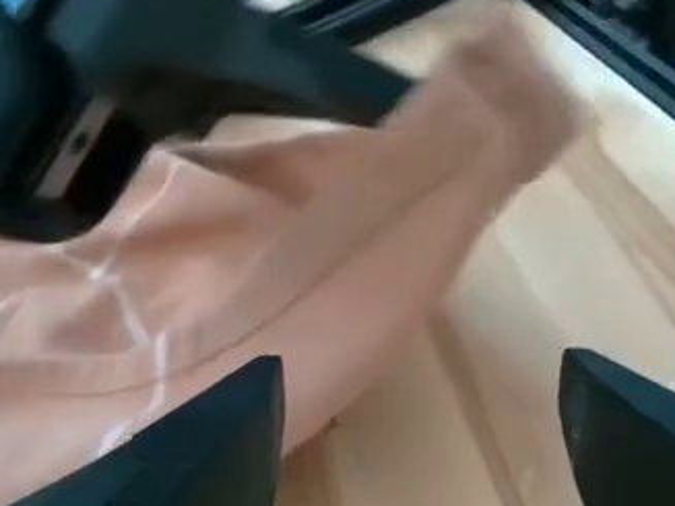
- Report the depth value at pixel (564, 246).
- Around 27.4 cm.
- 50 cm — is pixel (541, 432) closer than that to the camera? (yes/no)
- Yes.
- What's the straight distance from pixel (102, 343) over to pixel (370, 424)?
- Around 12.5 cm.
